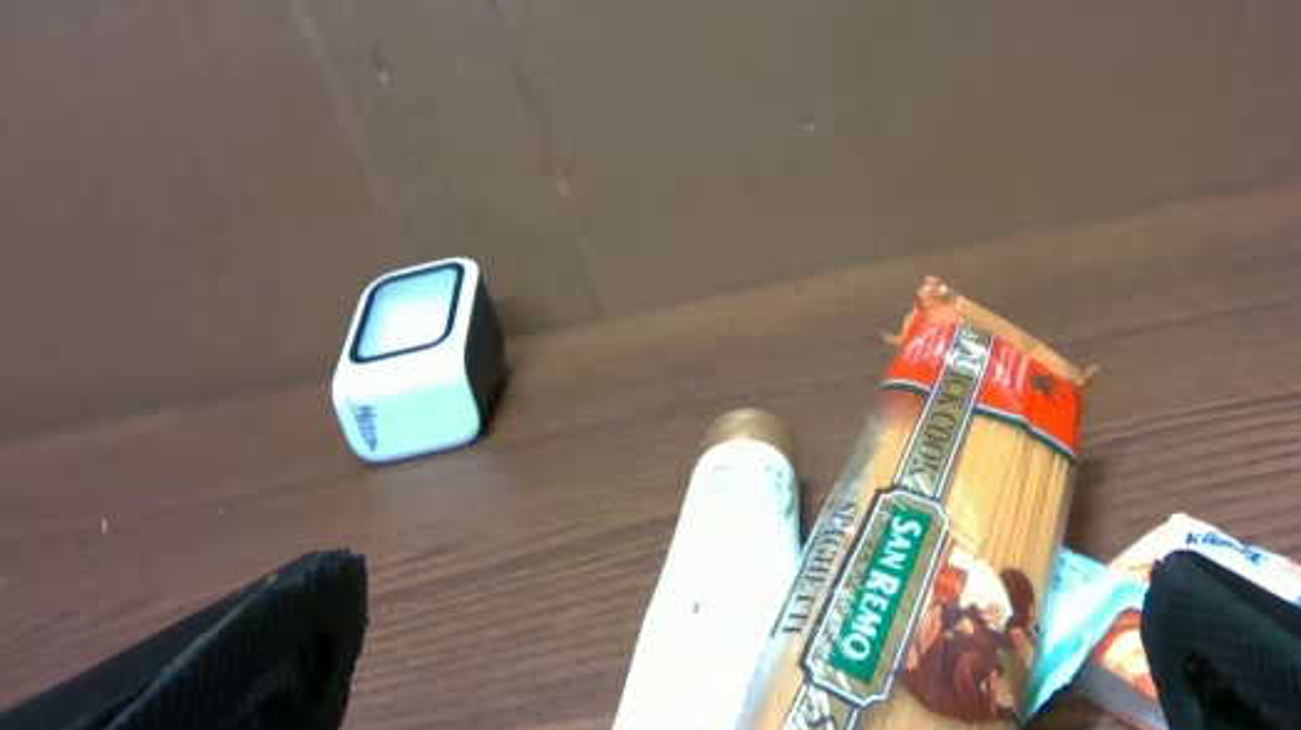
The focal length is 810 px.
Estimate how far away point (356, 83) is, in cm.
58.7
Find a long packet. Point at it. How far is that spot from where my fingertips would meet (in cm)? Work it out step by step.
Where the fingertips would meet: at (746, 597), depth: about 9.5 cm
Long packet: at (895, 669), depth: about 22.8 cm
Forward = object depth - fingertip depth = 22.8 - 9.5 = 13.3 cm
Right of the fingertips: about 4.2 cm
Down from the fingertips: about 7.0 cm
Straight-line distance = sqrt(forward^2 + right^2 + down^2) = sqrt(13.3^2 + 4.2^2 + 7.0^2) = 15.6 cm
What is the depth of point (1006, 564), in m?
0.262
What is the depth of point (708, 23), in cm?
55.8
